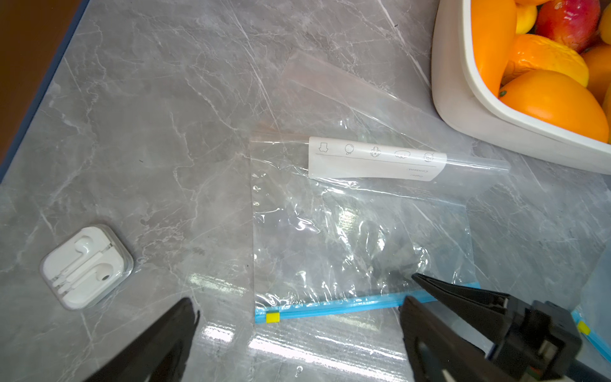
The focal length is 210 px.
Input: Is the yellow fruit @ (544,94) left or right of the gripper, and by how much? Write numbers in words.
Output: eleven inches right
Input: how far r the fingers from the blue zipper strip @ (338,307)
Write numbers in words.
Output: six inches
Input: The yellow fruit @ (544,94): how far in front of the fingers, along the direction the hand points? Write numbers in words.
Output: seven inches
